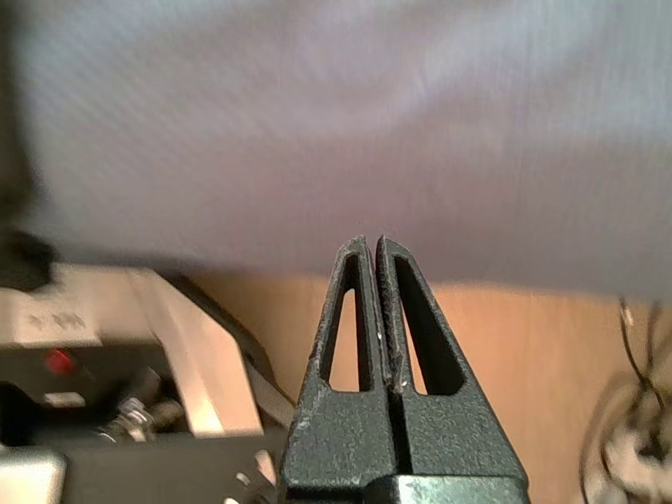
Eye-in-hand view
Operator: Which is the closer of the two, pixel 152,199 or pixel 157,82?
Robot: Pixel 157,82
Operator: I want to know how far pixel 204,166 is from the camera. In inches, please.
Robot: 8.7 inches
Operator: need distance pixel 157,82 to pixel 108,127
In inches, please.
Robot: 1.4 inches
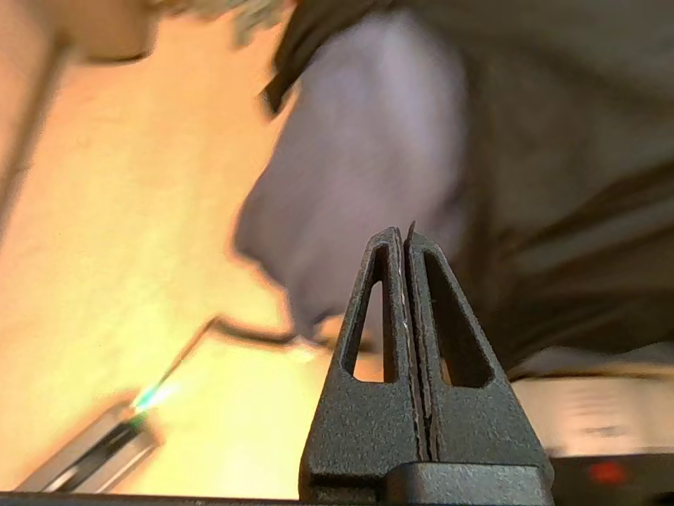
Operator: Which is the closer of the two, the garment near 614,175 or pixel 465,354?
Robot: Pixel 465,354
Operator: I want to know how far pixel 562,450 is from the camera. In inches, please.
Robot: 22.0 inches
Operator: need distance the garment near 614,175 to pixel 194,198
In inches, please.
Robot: 37.4 inches
